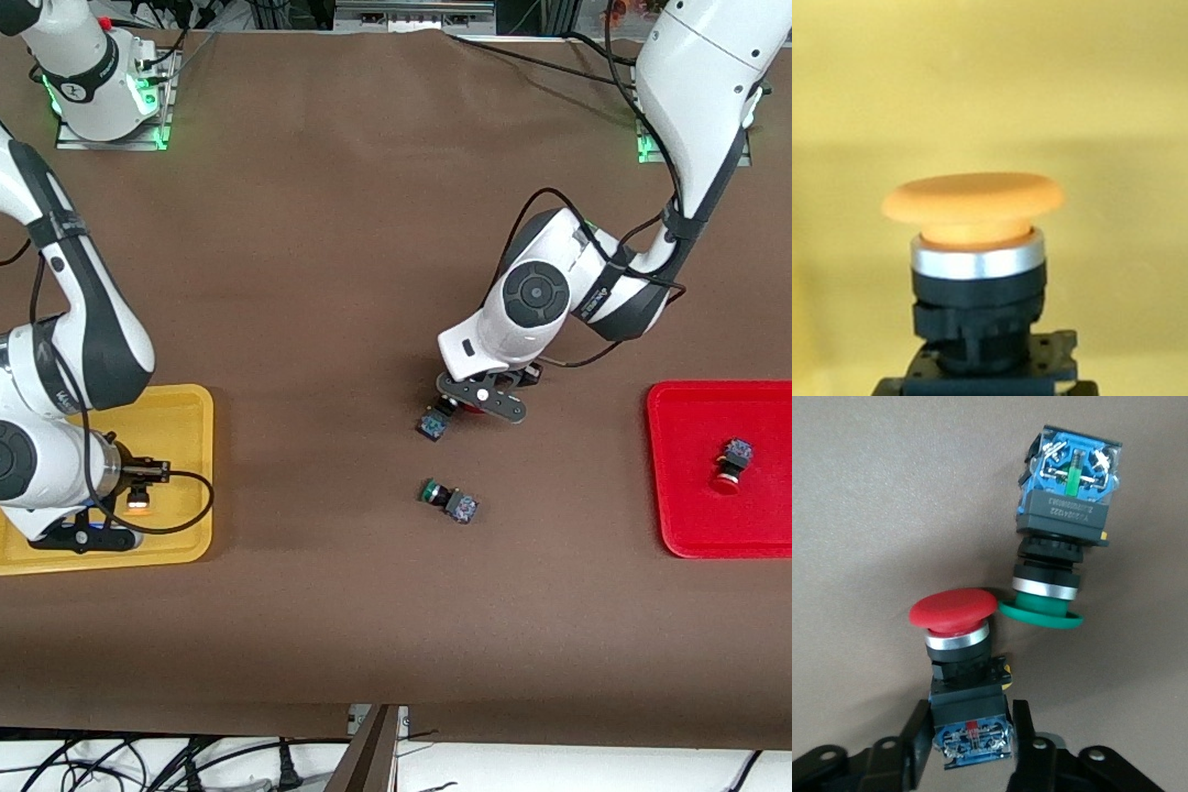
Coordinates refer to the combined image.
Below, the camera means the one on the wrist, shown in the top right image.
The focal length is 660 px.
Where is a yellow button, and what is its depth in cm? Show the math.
Position in the image: (974, 206)
Endpoints: (882, 210), (1051, 210)
Apparent span = 1051 - 882 = 169 px
Real span: about 3.7 cm
Distance = focal length * real span / apparent span = 660 * 3.7 / 169 = 14.4 cm
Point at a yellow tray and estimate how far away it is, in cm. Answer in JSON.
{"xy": [1168, 24], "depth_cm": 20.4}
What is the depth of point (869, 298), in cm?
23.1
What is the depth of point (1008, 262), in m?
0.140
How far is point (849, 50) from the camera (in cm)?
20.3
